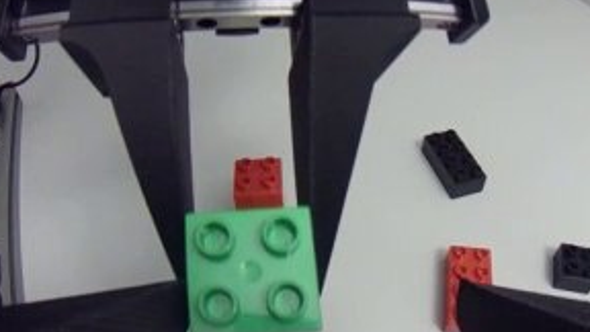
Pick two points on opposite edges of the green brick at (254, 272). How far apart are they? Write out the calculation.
Real size: about 2.9 cm
Edge pixels: (186, 277), (315, 269)
Size in the image = sqrt((315 - 186)^2 + (277 - 269)^2) = 129 px
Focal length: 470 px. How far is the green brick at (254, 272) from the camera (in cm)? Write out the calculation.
Distance from the camera = focal length * real size / size in the image = 470 * 2.9 / 129 = 10.6 cm
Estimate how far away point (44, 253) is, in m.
0.343
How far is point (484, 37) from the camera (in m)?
0.577
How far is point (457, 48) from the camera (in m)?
0.556
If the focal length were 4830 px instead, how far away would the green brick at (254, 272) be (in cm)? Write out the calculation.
Distance from the camera = focal length * real size / size in the image = 4830 * 2.9 / 129 = 108.6 cm
